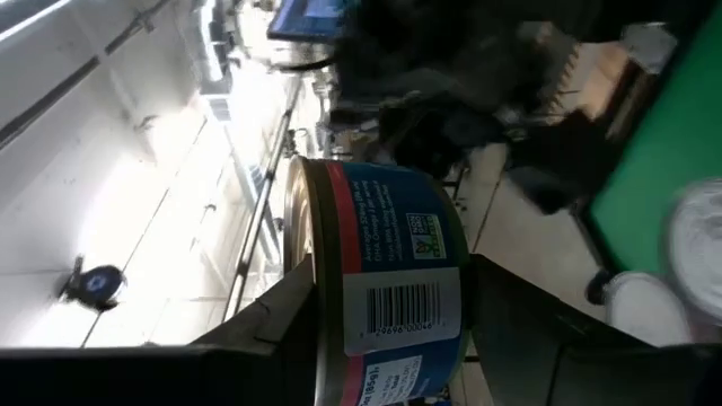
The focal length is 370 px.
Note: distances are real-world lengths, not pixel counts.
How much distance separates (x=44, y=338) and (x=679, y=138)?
297.4cm

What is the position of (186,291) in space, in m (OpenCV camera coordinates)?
(-1.696, 0.812, 3.471)

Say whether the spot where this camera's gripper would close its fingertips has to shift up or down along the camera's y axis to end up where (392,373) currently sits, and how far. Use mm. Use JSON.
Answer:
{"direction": "down", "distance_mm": 23}

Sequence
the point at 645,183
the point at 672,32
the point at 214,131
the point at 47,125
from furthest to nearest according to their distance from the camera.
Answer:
the point at 214,131 > the point at 47,125 > the point at 645,183 > the point at 672,32

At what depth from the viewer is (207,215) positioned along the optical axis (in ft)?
12.594

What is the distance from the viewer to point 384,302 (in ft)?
0.284

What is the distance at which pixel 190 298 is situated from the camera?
340.3cm

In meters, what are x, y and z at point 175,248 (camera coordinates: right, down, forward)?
(-1.723, 0.384, 3.315)

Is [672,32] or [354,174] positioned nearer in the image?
[354,174]

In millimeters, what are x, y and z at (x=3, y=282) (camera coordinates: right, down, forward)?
(-1904, 401, 1913)

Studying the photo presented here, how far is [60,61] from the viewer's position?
2.214 meters

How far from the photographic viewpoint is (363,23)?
18.9cm

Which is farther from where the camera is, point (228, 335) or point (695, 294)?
point (695, 294)

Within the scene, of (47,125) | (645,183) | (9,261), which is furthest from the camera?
(47,125)

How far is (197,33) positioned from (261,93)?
3.529 ft

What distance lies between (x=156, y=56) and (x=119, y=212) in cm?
138.0

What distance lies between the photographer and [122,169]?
2.711m

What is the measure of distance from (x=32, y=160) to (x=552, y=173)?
8.944 feet

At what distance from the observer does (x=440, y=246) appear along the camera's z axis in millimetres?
94

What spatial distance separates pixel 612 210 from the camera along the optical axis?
613mm

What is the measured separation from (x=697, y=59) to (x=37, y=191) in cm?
283.0

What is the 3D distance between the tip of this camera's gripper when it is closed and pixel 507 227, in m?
3.371

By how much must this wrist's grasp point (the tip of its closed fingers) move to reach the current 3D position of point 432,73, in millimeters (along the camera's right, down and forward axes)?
(27, -91, 88)

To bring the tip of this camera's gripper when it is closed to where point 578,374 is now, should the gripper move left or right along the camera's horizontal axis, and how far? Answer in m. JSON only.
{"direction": "right", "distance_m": 0.023}

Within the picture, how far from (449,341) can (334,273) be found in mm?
36

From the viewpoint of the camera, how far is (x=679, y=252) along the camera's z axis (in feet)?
0.766

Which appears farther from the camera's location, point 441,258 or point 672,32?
point 672,32
